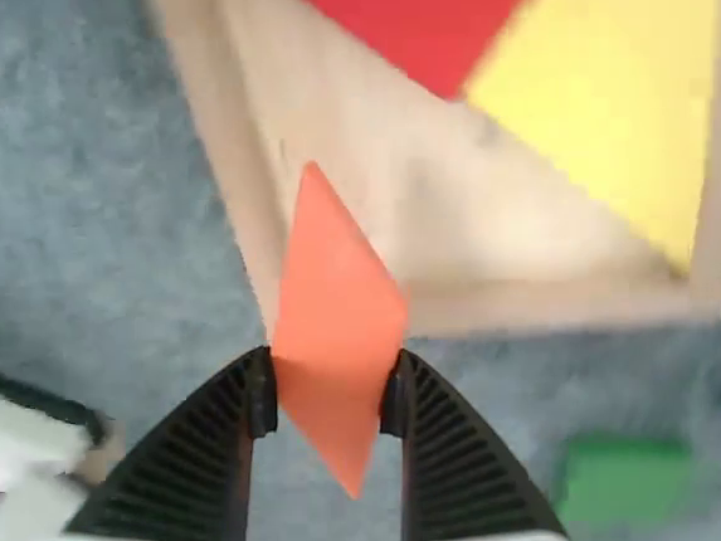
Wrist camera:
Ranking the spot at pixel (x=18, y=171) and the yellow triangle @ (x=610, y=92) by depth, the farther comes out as the spot at pixel (x=18, y=171).
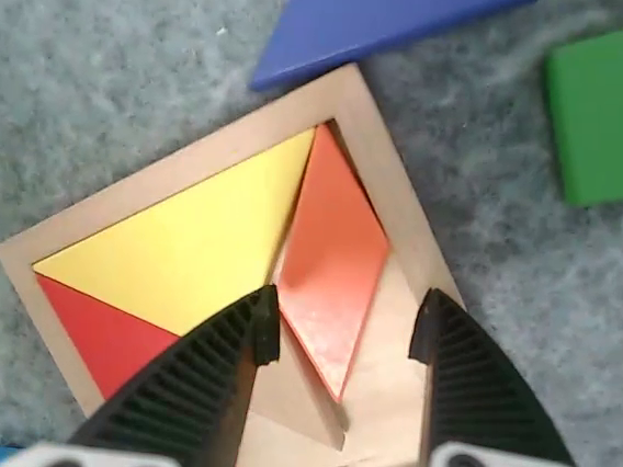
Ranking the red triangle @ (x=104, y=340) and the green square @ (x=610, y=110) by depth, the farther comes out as the red triangle.
